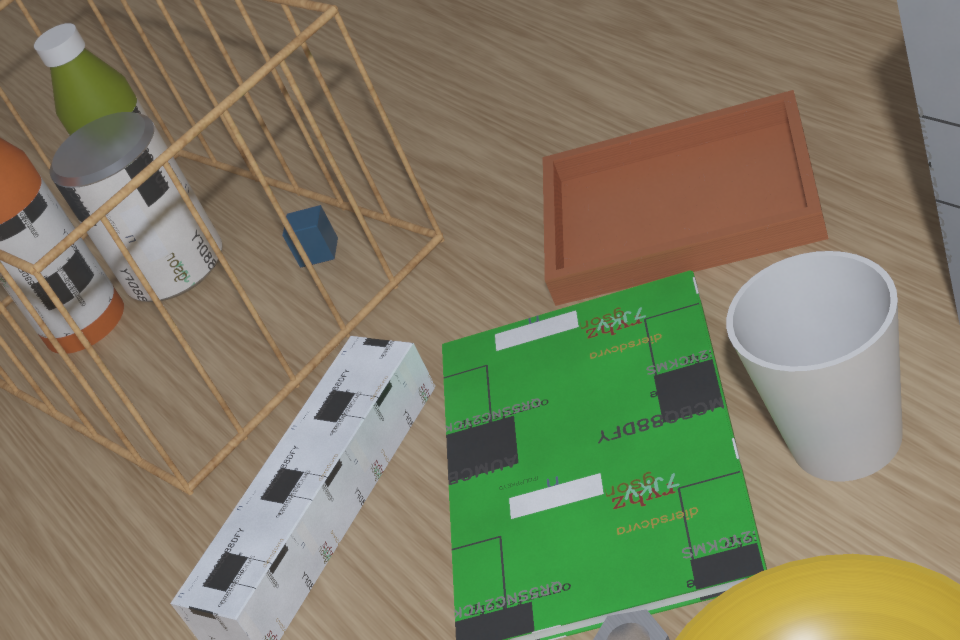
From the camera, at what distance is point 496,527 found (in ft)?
2.578

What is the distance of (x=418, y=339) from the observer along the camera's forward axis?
92.9cm

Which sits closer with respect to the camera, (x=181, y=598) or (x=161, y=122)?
(x=181, y=598)

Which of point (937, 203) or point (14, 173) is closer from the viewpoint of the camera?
point (937, 203)

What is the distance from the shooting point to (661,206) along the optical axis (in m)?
0.937

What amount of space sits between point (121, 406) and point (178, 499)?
0.109 metres

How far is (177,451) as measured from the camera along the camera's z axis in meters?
0.929

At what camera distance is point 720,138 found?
96.4cm

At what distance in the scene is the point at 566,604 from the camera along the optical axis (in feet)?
2.413

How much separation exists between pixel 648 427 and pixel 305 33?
0.291m

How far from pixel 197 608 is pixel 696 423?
10.51 inches

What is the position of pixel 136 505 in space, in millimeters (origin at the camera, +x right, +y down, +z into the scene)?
(-200, 108, 906)

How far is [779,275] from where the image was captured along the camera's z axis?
0.738 metres

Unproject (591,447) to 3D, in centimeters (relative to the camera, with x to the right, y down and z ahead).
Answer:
(5.7, 6.6, 80.4)

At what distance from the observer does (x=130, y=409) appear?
0.851 metres

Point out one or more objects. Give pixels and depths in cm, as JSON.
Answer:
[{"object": "cup", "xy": [818, 326], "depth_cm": 75.5}, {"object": "box", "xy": [306, 494], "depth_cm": 80.9}]

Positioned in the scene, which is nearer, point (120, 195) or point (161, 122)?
point (120, 195)

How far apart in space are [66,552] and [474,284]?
0.286 m
